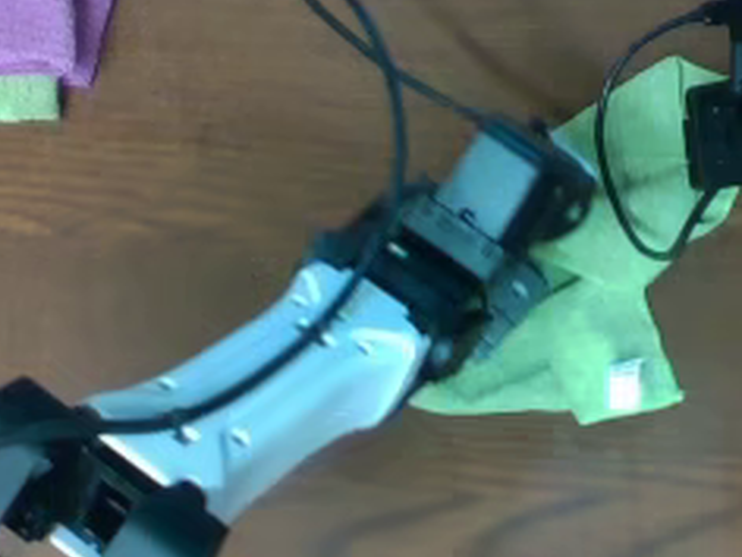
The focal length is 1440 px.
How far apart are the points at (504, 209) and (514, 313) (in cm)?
14.8
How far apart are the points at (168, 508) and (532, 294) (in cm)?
38.9
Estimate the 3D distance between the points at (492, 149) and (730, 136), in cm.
26.2
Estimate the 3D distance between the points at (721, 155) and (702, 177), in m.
0.018
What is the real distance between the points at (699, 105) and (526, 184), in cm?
24.7
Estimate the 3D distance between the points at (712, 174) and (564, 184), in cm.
21.5
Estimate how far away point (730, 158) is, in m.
0.893
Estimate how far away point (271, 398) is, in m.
0.538
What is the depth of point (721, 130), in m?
0.890
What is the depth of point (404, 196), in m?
0.812
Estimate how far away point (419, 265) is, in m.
0.654
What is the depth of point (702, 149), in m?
0.888
